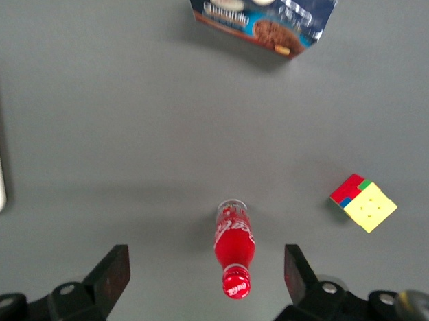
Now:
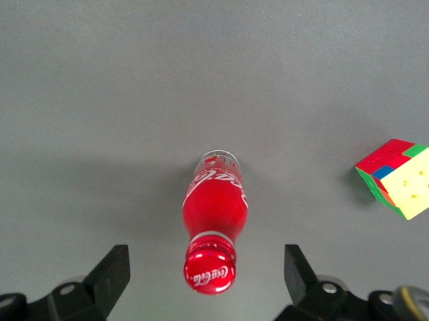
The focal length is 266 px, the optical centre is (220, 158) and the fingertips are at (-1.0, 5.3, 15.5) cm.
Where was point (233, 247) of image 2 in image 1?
[247, 271]
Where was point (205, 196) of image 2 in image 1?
[227, 242]
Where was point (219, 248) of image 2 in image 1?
[239, 273]
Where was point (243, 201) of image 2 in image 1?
[251, 240]
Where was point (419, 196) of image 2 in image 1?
[373, 215]
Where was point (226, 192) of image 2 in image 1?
[240, 236]
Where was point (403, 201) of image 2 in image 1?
[362, 221]
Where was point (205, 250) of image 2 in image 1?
[232, 275]
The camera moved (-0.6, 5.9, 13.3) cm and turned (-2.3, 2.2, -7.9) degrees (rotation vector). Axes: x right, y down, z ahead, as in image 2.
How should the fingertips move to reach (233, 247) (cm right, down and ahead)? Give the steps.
Same point in image 1: (247, 271)
Lens distortion: small
Corrected for the turn = (247, 271) rotated by (2.3, -2.2, 7.9) degrees = (222, 260)
Parallax in y = 260 - 247 = 13 px
Pixels from centre = 260 - 158 = 102 px
Depth = (focal length × move down - pixels from centre × move ahead) / parallax = (266 × 5.9 - 102 × 13.3) / 13 = (1569.4 - 1356.6) / 13 = 212.8 / 13 = 16.4 cm
Right of the camera = (x - centre x) × depth / focal length = (233 - 220) × 16.4 / 266 = 0.8 cm
Down from the camera = (y - centre y) × depth / focal length = (247 - 158) × 16.4 / 266 = 5.5 cm
From the fingertips = (right, down, depth) - fingertips = (0.8, 5.5, 16.4) - (-1.0, 5.3, 15.5) = (1.8, 0.2, 0.9) cm
Between the fingers? maybe
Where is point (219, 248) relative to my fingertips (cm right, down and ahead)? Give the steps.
Same point in image 1: (239, 273)
Lens distortion: small
Corrected for the turn = (239, 273) rotated by (2.3, -2.2, 7.9) degrees = (214, 261)
Parallax in y = 261 - 248 = 13 px
Pixels from centre = 261 - 158 = 103 px
Depth = (focal length × move down - pixels from centre × move ahead) / parallax = (266 × 5.9 - 103 × 13.3) / 13 = (1569.4 - 1369.9) / 13 = 199.5 / 13 = 15.3 cm
Right of the camera = (x - centre x) × depth / focal length = (219 - 220) × 15.3 / 266 = -0.1 cm
Down from the camera = (y - centre y) × depth / focal length = (248 - 158) × 15.3 / 266 = 5.2 cm
From the fingertips = (right, down, depth) - fingertips = (-0.1, 5.2, 15.3) - (-1.0, 5.3, 15.5) = (0.9, -0.1, -0.2) cm
Between the fingers? yes
